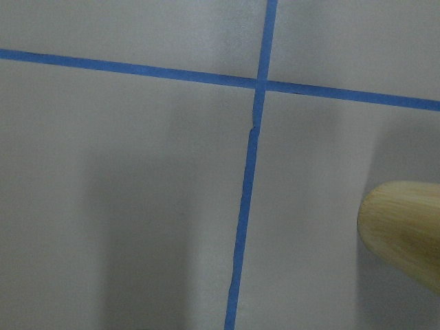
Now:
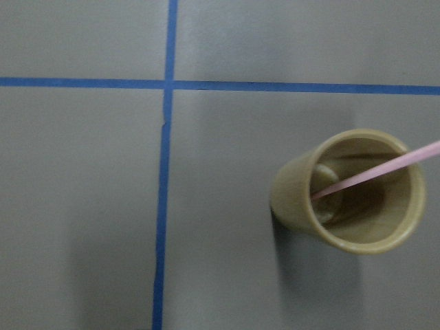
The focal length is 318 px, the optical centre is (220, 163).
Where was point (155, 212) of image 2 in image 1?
[235, 220]
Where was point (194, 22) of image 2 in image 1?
[297, 15]
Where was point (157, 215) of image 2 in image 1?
[236, 223]
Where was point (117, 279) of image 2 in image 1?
[191, 282]
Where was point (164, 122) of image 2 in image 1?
[253, 126]
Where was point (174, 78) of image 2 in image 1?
[267, 78]
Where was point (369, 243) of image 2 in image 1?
out of view
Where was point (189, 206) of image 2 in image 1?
[271, 218]
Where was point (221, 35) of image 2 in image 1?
[324, 33]
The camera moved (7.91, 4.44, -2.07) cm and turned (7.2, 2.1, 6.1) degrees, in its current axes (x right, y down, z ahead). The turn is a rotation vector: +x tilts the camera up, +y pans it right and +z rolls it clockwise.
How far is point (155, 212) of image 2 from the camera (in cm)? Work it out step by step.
Same point in image 1: (235, 220)
Lens distortion: small
Without the rotation = (235, 220) rotated by (-7.2, -2.1, -6.1) degrees = (232, 261)
Disparity in x = 232 − 155 = 77 px
Pixels from centre = 232 − 220 = 12 px
Depth = (focal length × move right − pixels from centre × move ahead) / disparity = (318 × 7.91 − 12 × (-2.07)) / 77 = (2515.38 − (-24.84)) / 77 = 2540.22 / 77 = 33.0 cm
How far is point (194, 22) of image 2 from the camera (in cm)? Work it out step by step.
Same point in image 1: (297, 15)
Lens distortion: small
Without the rotation = (297, 15) rotated by (-7.2, -2.1, -6.1) degrees = (268, 56)
Disparity in x = 268 − 194 = 74 px
Pixels from centre = 268 − 220 = 48 px
Depth = (focal length × move right − pixels from centre × move ahead) / disparity = (318 × 7.91 − 48 × (-2.07)) / 74 = (2515.38 − (-99.36)) / 74 = 2614.74 / 74 = 35.3 cm
